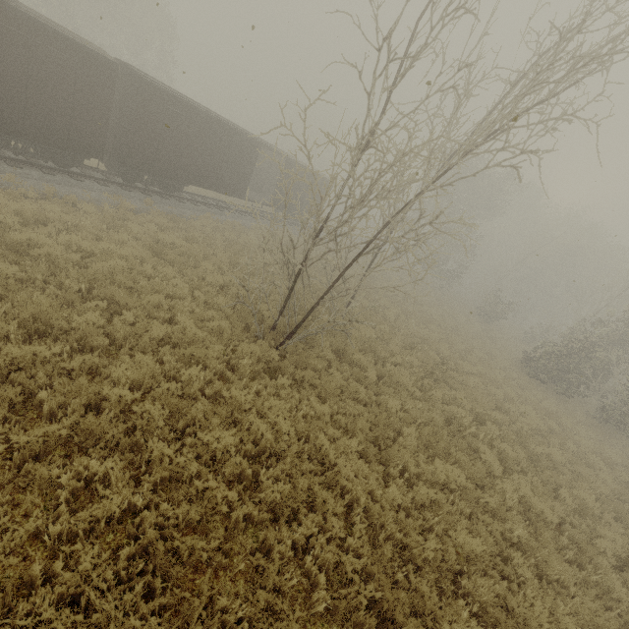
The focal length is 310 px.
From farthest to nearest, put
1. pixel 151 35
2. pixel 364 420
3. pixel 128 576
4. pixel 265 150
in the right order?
pixel 151 35
pixel 265 150
pixel 364 420
pixel 128 576

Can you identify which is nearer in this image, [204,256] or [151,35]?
[204,256]

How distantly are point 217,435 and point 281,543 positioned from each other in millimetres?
1881

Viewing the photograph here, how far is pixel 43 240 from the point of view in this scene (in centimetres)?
828

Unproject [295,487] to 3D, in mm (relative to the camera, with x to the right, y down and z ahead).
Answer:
(-334, 3025, 5484)

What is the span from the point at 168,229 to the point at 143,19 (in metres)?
33.5

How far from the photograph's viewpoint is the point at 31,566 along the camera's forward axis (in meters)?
3.33

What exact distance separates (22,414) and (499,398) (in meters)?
15.4

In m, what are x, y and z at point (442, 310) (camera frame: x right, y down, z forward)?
(10.35, -0.36, 25.39)

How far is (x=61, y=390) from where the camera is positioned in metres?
5.09

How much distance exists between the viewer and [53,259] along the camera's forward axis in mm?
7934

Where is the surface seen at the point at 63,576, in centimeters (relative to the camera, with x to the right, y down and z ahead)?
(-285, 297, 356)

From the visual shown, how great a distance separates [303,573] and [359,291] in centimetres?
1557

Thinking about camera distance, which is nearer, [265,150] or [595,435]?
[595,435]

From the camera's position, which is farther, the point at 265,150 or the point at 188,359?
the point at 265,150

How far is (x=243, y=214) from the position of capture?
2230 cm

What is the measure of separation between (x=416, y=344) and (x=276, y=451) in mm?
10806

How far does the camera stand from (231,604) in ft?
12.5

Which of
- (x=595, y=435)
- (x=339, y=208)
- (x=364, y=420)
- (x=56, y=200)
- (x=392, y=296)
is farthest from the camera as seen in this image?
(x=339, y=208)

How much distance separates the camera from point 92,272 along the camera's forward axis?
7961 mm

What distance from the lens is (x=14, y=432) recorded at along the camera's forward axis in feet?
14.1

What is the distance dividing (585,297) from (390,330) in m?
31.4
